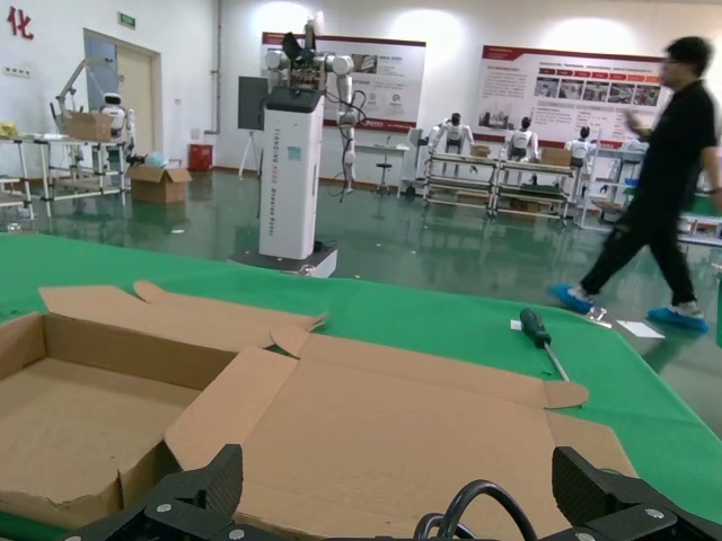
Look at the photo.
The distance separating the surface at <87, 138> and the person at <666, 180> is roughly 5.07 m.
distance from the surface at <422, 396> to the surface at <412, 493> is roughly 0.14 m
From the look of it, the surface at <104, 37> is 5.27 m from the camera.
In this image, the depth of the person at <666, 180> is roughly 2.34 m.
From the look of it, the surface at <599, 306> is 3.06 m from the camera.
The surface at <660, 141> and the surface at <228, 102> are 6.09 m apart.
Comparing the surface at <412, 493> with the surface at <228, 102>, the object at greater depth is the surface at <228, 102>.
For the surface at <87, 138> versus the surface at <422, 396>, the deeper object is the surface at <87, 138>.
